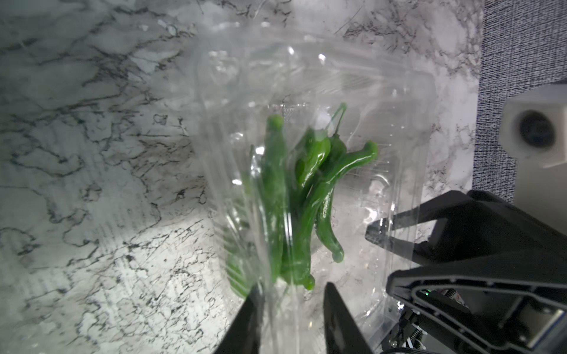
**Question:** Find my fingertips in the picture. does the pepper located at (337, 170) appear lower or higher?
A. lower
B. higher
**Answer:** B

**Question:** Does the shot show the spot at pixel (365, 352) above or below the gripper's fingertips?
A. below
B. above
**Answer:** A

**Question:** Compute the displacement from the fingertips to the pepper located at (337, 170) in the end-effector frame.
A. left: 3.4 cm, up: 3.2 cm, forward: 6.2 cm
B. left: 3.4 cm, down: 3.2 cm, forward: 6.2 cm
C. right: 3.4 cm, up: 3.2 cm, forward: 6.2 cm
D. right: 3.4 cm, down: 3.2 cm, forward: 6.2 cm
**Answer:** C

